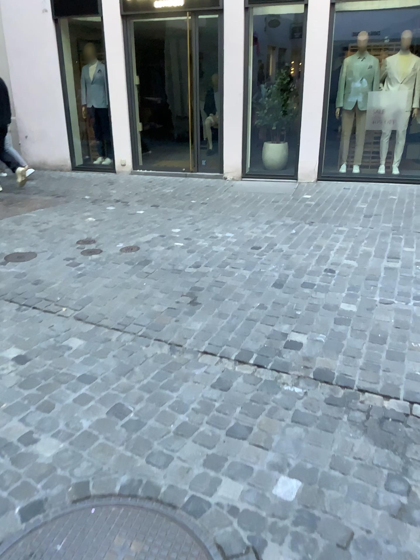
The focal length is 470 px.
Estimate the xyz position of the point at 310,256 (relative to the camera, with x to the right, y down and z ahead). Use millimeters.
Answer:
(842, -149, 3871)

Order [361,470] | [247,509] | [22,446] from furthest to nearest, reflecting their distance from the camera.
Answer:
[22,446]
[361,470]
[247,509]

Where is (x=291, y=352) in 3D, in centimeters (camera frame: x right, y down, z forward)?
(44, 42, 252)

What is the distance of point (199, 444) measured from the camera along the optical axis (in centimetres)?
184

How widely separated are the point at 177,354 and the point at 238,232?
87.3 inches

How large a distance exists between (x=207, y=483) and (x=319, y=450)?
1.51 ft

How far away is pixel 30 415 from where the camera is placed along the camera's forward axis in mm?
2006

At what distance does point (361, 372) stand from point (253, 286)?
115cm

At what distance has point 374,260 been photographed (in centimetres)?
377

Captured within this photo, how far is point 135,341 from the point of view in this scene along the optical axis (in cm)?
265

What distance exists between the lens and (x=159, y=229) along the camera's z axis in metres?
4.56

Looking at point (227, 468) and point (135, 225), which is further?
point (135, 225)

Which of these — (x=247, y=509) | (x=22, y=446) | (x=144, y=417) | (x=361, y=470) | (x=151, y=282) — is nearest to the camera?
(x=247, y=509)

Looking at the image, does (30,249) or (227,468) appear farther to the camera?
(30,249)

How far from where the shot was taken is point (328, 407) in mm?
2062

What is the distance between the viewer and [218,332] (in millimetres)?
2732

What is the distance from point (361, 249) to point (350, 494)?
274 cm

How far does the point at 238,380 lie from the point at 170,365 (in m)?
0.37

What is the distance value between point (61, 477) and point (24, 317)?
1.46m

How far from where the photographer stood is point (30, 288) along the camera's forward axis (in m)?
3.30

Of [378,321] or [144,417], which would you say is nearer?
[144,417]

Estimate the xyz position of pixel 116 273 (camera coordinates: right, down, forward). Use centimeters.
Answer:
(-71, 0, 355)

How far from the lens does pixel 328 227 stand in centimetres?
468
